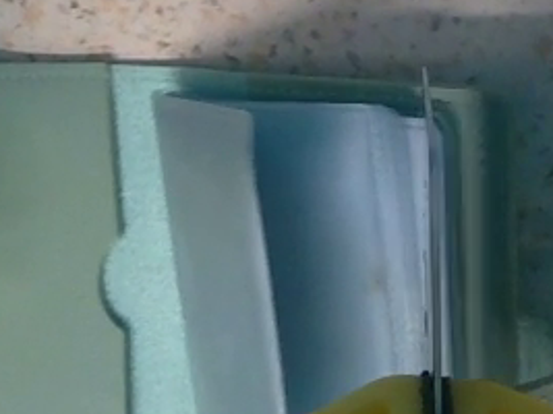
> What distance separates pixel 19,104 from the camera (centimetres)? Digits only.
21.2
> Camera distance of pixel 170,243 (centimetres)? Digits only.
19.1
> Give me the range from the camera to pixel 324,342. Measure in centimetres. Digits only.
15.3
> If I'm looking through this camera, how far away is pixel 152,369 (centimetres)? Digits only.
21.1
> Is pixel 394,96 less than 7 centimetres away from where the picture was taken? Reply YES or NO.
NO
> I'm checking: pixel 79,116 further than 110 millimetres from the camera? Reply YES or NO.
YES
